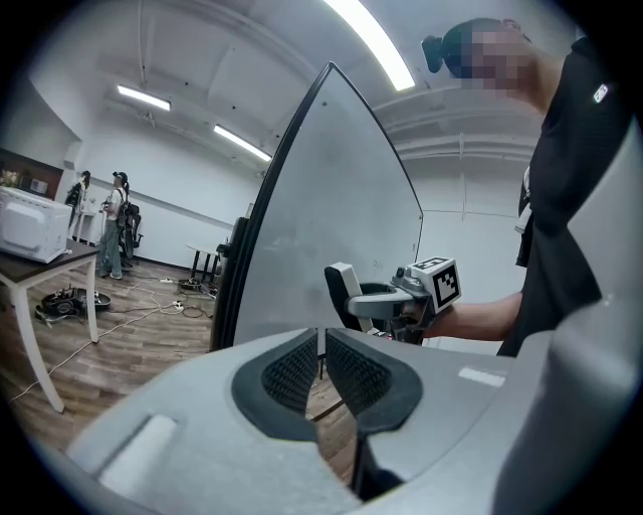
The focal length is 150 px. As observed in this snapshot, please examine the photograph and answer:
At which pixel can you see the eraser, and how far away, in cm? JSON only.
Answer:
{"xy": [343, 290], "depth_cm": 20.9}

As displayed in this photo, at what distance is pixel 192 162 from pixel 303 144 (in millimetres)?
4610

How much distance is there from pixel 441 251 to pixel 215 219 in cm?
484.3

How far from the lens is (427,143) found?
1.486 meters

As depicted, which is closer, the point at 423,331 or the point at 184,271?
the point at 423,331

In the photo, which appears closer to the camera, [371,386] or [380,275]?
[371,386]

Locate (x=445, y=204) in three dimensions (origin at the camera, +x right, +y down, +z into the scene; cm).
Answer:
(171.8, -70.9, 171.3)

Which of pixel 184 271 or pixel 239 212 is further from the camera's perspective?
pixel 239 212

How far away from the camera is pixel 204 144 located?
2803mm

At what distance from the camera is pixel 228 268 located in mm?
229

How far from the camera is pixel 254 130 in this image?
264.4 centimetres

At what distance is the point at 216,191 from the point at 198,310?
3.115m

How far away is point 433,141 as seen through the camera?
4.674 ft

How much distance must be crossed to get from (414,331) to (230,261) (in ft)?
1.058

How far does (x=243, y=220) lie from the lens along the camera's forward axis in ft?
0.775

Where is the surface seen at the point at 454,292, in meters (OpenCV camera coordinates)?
(0.207, 0.057, 0.190)

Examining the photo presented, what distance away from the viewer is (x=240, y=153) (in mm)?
3403

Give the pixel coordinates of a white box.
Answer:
(24, 226)

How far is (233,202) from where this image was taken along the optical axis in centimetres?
376.0

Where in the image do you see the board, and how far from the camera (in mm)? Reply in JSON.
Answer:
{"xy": [322, 220], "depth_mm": 364}

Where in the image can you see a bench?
[39, 268]
